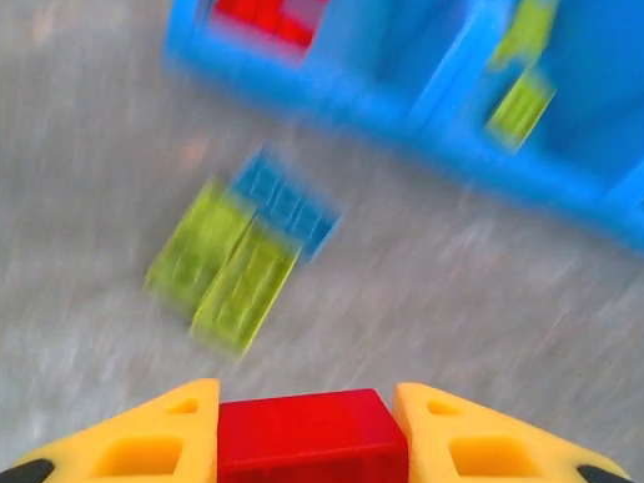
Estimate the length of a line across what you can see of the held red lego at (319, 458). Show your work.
Real span: about 2.6 cm
Opposite edges: (217, 458), (407, 458)
Apparent span = 407 - 217 = 190 px
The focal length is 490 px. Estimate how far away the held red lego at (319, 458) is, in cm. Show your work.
Depth = focal length * real span / apparent span = 490 * 2.6 / 190 = 6.7 cm
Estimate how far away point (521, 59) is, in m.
0.41
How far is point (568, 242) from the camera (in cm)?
38.5
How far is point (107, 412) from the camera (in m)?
0.25
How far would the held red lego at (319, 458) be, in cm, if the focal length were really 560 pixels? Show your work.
Depth = focal length * real span / apparent span = 560 * 2.6 / 190 = 7.7 cm
